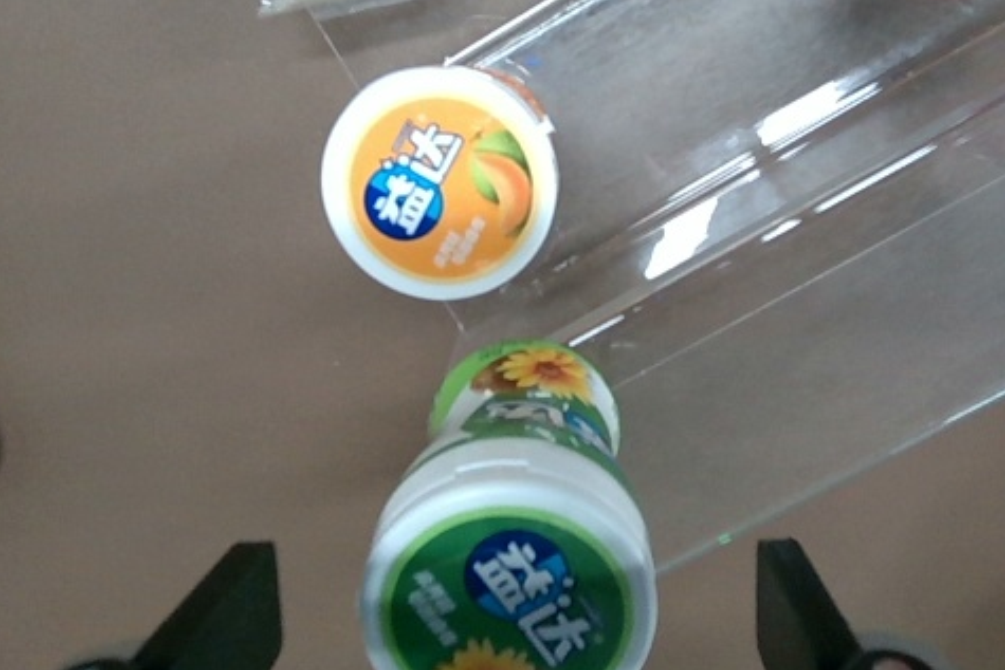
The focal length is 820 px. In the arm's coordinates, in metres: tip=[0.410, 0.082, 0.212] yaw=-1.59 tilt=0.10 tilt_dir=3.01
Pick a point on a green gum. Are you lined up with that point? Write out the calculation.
Green gum: at (510, 603)
Going straight down, the gripper lands at: (525, 549)
Offset right in the picture ≈ -0.002 m
Offset up in the picture ≈ -0.003 m
Picture right, in the arm's axes = (cos(yaw), sin(yaw)) = (cos(-1.59), sin(-1.59)) = (-0.019, -1.000)
Picture up, in the arm's axes = (-sin(yaw), cos(yaw)) = (1.000, -0.019)
Move = offset right * picture right + offset up * picture up = -0.002 * (-0.019, -1.000) + (-0.003) * (1.000, -0.019) = (-0.003, 0.002) m
New position = tip + move = (0.410, 0.082) + (-0.003, 0.002) = (0.407, 0.084) m
Length of the move = sqrt((-0.003)^2 + 0.002^2) = 0.004 m
Lined up (within 0.02 m)? 0.004 < 0.02, so yes
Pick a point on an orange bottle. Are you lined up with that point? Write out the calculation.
Orange bottle: at (443, 180)
Going straight down, the gripper lands at: (525, 549)
Offset right in the picture ≈ -0.019 m
Offset up in the picture ≈ 0.066 m
Picture right, in the arm's axes = (cos(yaw), sin(yaw)) = (cos(-1.59), sin(-1.59)) = (-0.019, -1.000)
Picture up, in the arm's axes = (-sin(yaw), cos(yaw)) = (1.000, -0.019)
Move = offset right * picture right + offset up * picture up = -0.019 * (-0.019, -1.000) + 0.066 * (1.000, -0.019) = (0.066, 0.018) m
New position = tip + move = (0.410, 0.082) + (0.066, 0.018) = (0.476, 0.100) m
Length of the move = sqrt(0.066^2 + 0.018^2) = 0.068 m
Lined up (within 0.02 m)? 0.068 >= 0.02, so no
